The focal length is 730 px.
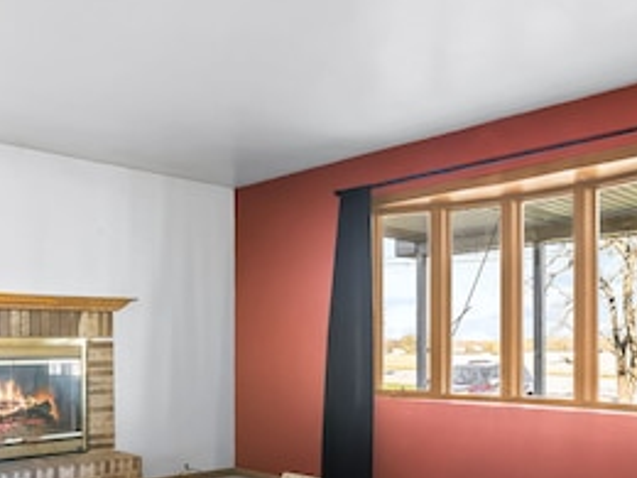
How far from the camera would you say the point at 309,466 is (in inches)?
225

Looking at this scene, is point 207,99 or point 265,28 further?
point 207,99

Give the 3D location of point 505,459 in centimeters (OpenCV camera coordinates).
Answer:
(118, 139, 440)

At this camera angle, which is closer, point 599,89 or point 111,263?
point 599,89

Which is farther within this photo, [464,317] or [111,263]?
[111,263]

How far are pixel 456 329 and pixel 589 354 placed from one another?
105 centimetres

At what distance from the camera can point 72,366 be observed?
5574 mm

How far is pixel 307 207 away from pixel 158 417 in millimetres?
2116

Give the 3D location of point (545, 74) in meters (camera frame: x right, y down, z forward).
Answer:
(1.20, -0.84, 3.97)

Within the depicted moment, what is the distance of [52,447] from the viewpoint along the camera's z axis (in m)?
5.36

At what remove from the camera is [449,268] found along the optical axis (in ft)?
16.8

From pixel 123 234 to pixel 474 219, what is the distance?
279 centimetres

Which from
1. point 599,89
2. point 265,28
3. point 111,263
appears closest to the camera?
point 265,28

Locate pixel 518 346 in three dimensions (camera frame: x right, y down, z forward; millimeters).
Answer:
(1292, 700, 4604)

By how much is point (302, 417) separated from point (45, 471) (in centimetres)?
195

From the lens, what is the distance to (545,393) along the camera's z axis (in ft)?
14.6

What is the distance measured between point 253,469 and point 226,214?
2263 mm

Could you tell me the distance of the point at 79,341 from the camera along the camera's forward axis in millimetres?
5606

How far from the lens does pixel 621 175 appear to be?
4244 millimetres

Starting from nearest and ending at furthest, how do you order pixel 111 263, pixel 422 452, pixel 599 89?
1. pixel 599 89
2. pixel 422 452
3. pixel 111 263

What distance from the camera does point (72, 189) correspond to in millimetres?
5788

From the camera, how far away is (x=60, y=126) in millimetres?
5043

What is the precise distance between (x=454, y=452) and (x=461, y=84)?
2325mm
